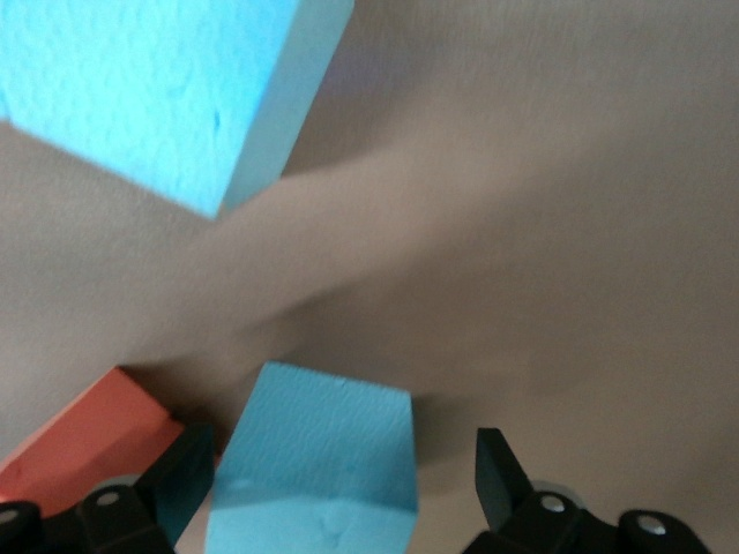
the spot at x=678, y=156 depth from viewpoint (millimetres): 146
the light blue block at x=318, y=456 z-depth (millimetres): 136
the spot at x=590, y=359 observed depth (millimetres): 174
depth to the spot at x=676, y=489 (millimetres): 198
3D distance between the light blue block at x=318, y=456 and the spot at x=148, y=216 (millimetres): 100
